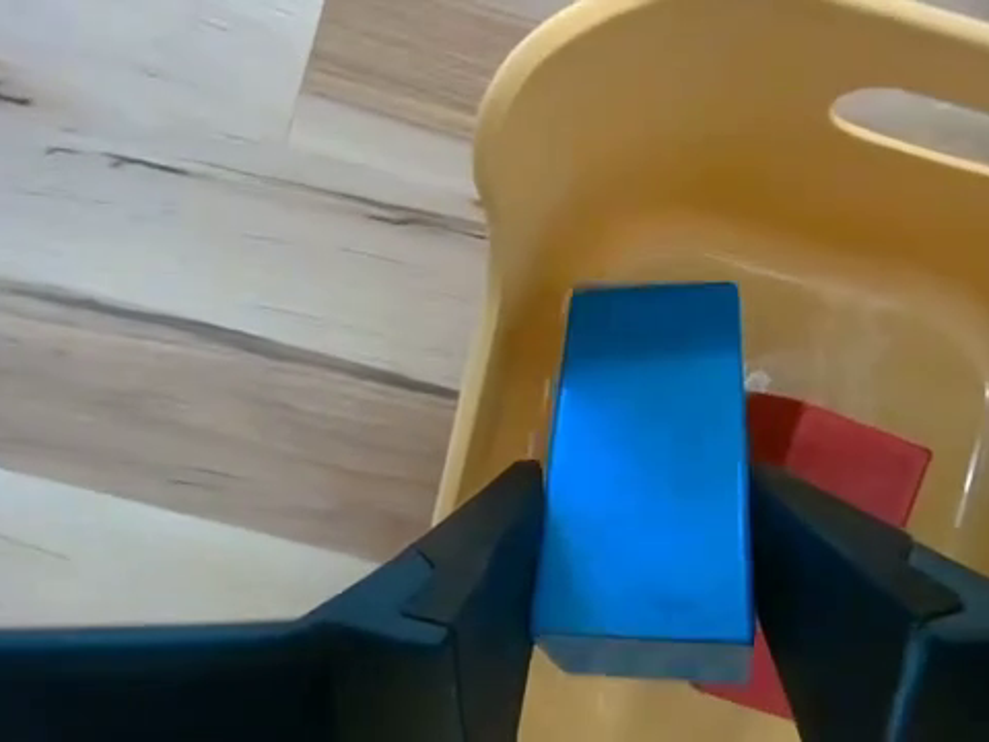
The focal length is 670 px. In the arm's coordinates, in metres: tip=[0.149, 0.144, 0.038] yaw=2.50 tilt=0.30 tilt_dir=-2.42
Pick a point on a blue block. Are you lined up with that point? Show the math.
Blue block: pixel (645, 485)
Spot straight below the gripper: (649, 485)
Offset right in the image: about -0.003 m
Offset up in the image: about 0.004 m
Image right, in the arm's axes = (cos(yaw), sin(yaw)) = (cos(2.50), sin(2.50)) = (-0.801, 0.598)
Image up, in the arm's axes = (-sin(yaw), cos(yaw)) = (-0.598, -0.801)
Move = offset right * image right + offset up * image up = -0.003 * (-0.801, 0.598) + 0.004 * (-0.598, -0.801) = (0.000, -0.005) m
Target = tip + move = (0.149, 0.144) + (0.000, -0.005) = (0.149, 0.139) m
Length of the move = sqrt(0.000^2 + (-0.005)^2) = 0.005 m
Lined up (within 0.02 m)? 0.005 < 0.02, so yes
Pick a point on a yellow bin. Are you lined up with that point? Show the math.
Yellow bin: pixel (903, 271)
Spot straight below the gripper: (649, 485)
Offset right in the image: about 0.066 m
Offset up in the image: about 0.039 m
Image right, in the arm's axes = (cos(yaw), sin(yaw)) = (cos(2.50), sin(2.50)) = (-0.801, 0.598)
Image up, in the arm's axes = (-sin(yaw), cos(yaw)) = (-0.598, -0.801)
Move = offset right * image right + offset up * image up = 0.066 * (-0.801, 0.598) + 0.039 * (-0.598, -0.801) = (-0.076, 0.008) m
Target = tip + move = (0.149, 0.144) + (-0.076, 0.008) = (0.073, 0.152) m
Length of the move = sqrt((-0.076)^2 + 0.008^2) = 0.076 m
Lined up (within 0.02 m)? 0.076 >= 0.02, so no
